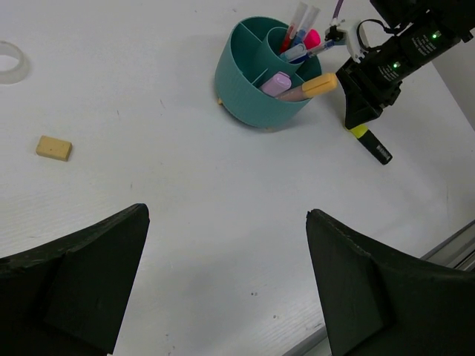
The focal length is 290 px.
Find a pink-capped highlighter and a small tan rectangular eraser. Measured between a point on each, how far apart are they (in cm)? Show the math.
Pink-capped highlighter: pixel (279, 83), depth ≈ 34.0 cm
Small tan rectangular eraser: pixel (50, 147), depth ≈ 34.0 cm
Offset in the image plane ≈ 28.0 cm
Depth offset = 34.0 − 34.0 = 0.0 cm
Total distance = √(offset in the image plane² + depth offset²) = √(28.0² + 0.0²) = 28.0 cm
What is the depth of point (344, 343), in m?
0.096
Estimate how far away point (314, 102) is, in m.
0.543
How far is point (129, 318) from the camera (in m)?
0.322
